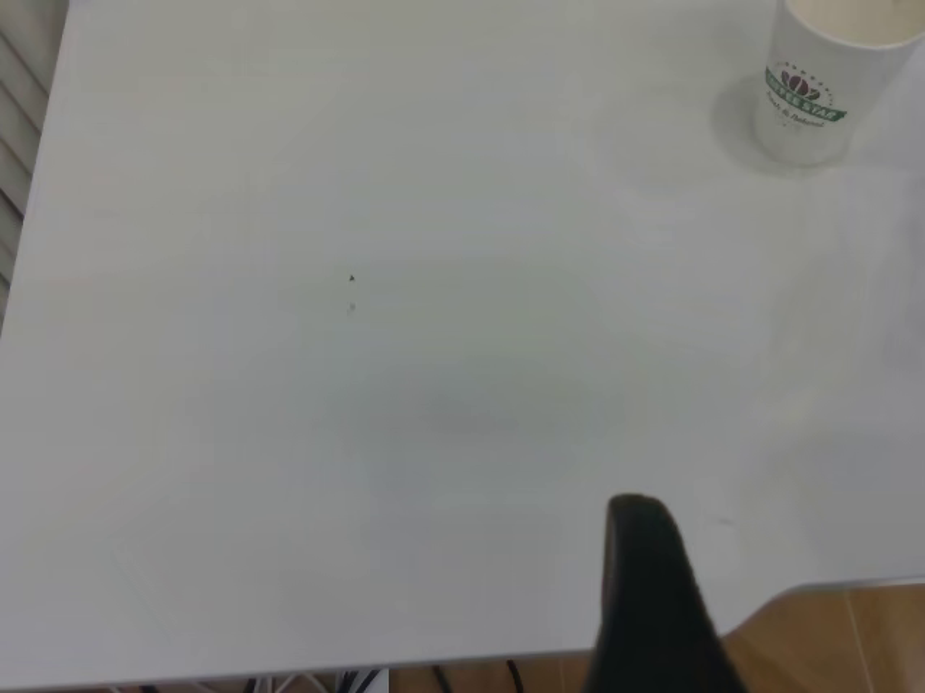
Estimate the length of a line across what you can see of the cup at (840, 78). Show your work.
Physical size ~ 6.6 cm
Edge pixels: (767, 63), (884, 87)
Size in the image = sqrt((884 - 767)**2 + (87 - 63)**2) = 119 px
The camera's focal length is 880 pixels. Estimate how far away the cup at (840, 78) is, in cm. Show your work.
Distance = focal length * physical size / size in the image = 880 * 6.6 / 119 = 48.8 cm
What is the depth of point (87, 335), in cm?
54.0
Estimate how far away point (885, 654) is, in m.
0.927
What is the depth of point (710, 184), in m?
0.575
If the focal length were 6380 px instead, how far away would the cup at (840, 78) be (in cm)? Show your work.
Distance = focal length * physical size / size in the image = 6380 * 6.6 / 119 = 353.8 cm
